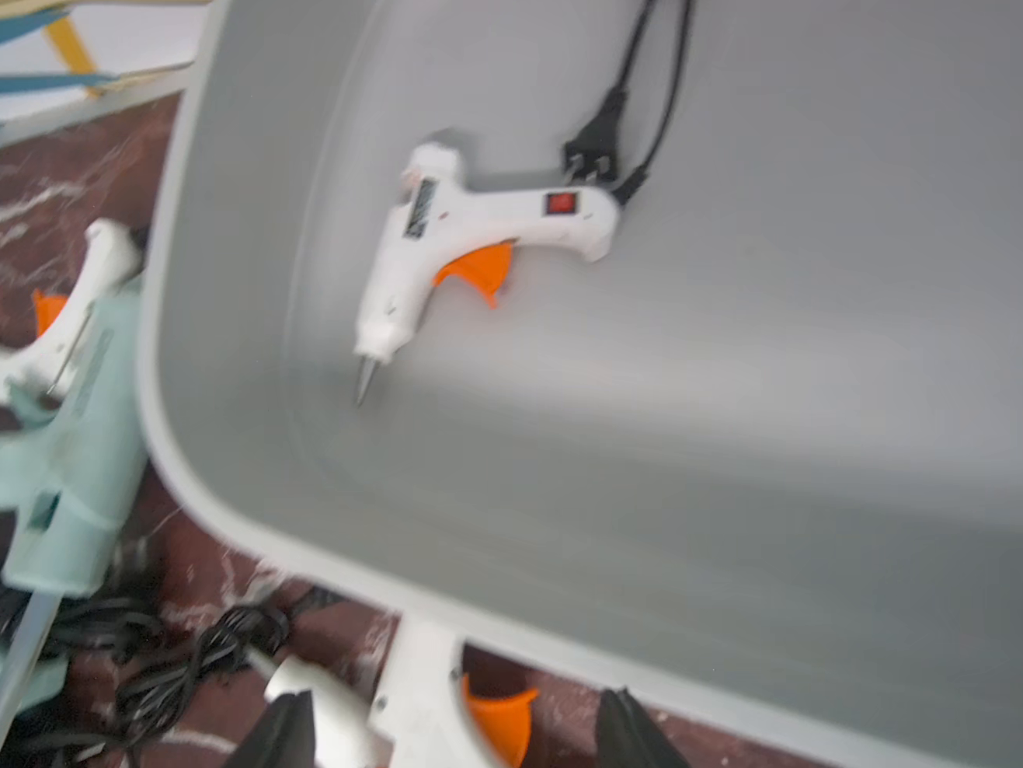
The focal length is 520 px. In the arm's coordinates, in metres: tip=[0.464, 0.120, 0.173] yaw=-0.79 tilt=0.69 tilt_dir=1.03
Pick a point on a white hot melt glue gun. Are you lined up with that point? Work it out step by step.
White hot melt glue gun: at (443, 220)
Spot straight below the gripper: (494, 647)
Gap right in the picture: about -0.030 m
Gap up in the picture: about 0.168 m
Picture right, in the arm's axes = (cos(yaw), sin(yaw)) = (cos(-0.79), sin(-0.79)) = (0.704, -0.710)
Picture up, in the arm's axes = (-sin(yaw), cos(yaw)) = (0.710, 0.704)
Move = gap right * picture right + gap up * picture up = -0.030 * (0.704, -0.710) + 0.168 * (0.710, 0.704) = (0.098, 0.140) m
New position = tip + move = (0.464, 0.120) + (0.098, 0.140) = (0.562, 0.260) m
Distance to move = sqrt(0.098^2 + 0.140^2) = 0.171 m
Lined up (within 0.02 m)? 0.171 >= 0.02, so no
